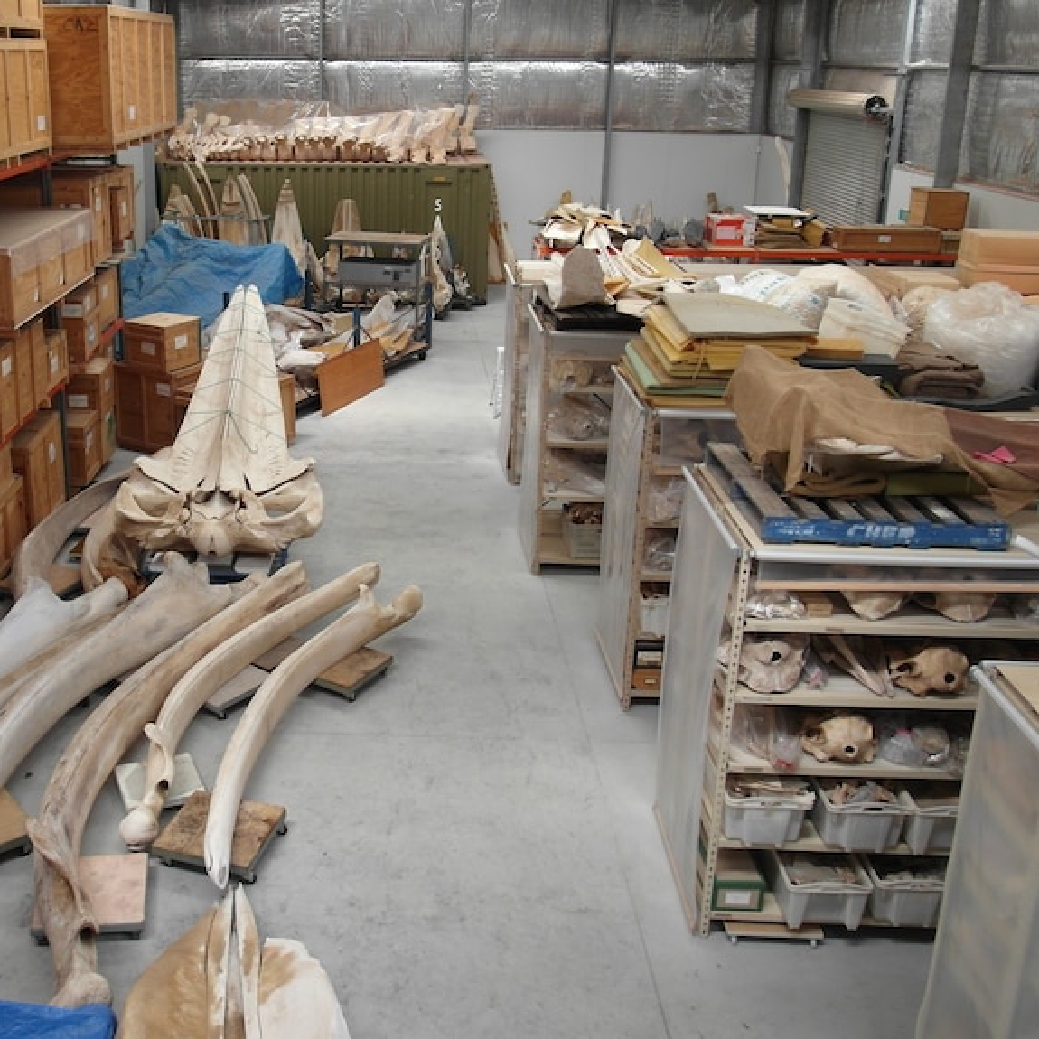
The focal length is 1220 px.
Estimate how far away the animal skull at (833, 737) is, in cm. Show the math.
Opposite edges: (801, 737), (875, 738)
Real span ≈ 28.3 cm
Span in pixels = sqrt((875 - 801)^2 + (738 - 737)^2) = 74 px
Depth = focal length * real span / span in pixels = 1220 * 28.3 / 74 = 466.6 cm
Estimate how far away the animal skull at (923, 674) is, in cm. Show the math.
Opposite edges: (886, 670), (969, 670)
Real span ≈ 31.2 cm
Span in pixels = 969 - 886 = 83 px
Depth = focal length * real span / span in pixels = 1220 * 31.2 / 83 = 458.6 cm
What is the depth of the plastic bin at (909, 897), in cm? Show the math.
Opposite edges: (864, 866), (945, 866)
Real span ≈ 32.7 cm
Span in pixels = 945 - 864 = 81 px
Depth = focal length * real span / span in pixels = 1220 * 32.7 / 81 = 492.5 cm
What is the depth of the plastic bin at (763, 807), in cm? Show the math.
Opposite edges: (722, 808), (811, 808)
Real span ≈ 34.8 cm
Span in pixels = 811 - 722 = 89 px
Depth = focal length * real span / span in pixels = 1220 * 34.8 / 89 = 477.0 cm
